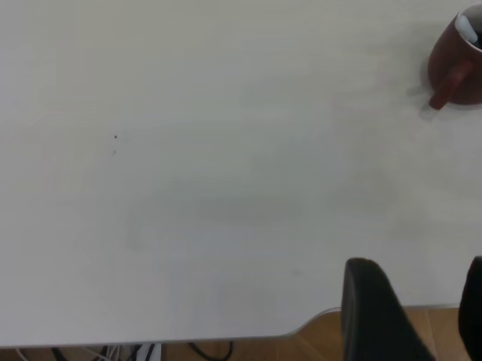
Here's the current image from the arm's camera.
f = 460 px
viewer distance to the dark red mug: 519 mm
